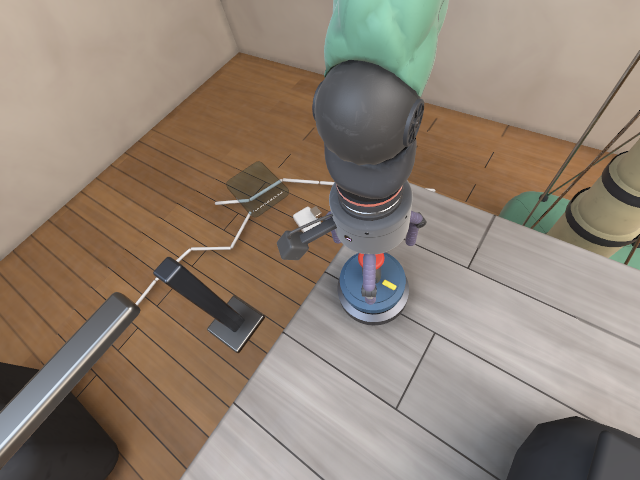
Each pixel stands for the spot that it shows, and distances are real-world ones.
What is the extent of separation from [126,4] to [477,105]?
1850 mm

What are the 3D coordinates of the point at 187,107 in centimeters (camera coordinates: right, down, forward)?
(-85.2, -85.2, 213.4)

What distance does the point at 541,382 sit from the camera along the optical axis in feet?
1.42

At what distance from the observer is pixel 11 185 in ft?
5.30

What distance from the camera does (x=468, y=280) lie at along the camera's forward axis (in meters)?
0.52

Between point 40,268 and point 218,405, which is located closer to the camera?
point 218,405

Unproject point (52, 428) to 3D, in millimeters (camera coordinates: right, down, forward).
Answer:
(-791, 558, 981)

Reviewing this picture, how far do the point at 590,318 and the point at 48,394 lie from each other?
2.099 feet

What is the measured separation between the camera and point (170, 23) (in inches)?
75.03

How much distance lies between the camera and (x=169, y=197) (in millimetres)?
1753

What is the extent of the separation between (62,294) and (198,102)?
135.4 cm

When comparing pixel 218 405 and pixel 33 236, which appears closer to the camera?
pixel 218 405

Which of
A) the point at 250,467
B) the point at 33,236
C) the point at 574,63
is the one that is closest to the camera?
the point at 250,467

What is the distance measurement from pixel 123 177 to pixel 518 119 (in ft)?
6.91

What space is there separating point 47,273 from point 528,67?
7.846 ft

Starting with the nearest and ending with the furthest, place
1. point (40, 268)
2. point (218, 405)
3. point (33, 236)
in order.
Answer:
1. point (218, 405)
2. point (40, 268)
3. point (33, 236)

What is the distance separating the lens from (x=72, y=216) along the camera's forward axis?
5.884 ft

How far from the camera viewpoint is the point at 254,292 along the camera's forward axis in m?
1.40

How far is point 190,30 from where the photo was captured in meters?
2.02

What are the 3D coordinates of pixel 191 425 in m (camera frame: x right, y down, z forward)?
(-0.454, 0.655, 1.172)

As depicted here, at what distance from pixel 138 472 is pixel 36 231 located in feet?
4.57

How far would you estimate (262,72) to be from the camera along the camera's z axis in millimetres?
2202
